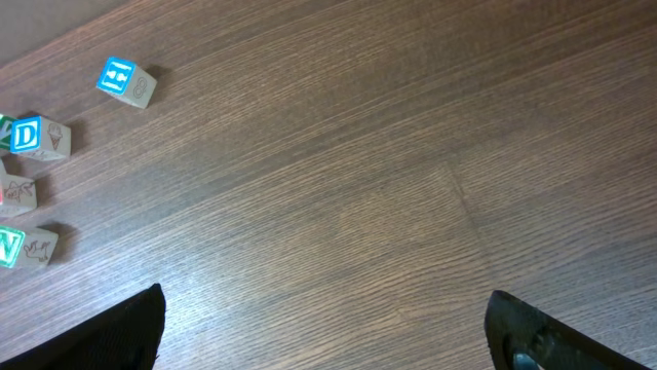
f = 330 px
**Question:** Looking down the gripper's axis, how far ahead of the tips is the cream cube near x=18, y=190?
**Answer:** Around 0.194 meters to go.

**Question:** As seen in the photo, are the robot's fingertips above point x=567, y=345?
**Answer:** Yes.

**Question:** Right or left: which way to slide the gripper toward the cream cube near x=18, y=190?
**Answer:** Hmm, left.

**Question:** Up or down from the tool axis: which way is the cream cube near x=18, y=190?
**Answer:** Move the gripper down.

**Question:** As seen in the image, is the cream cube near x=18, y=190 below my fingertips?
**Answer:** No.

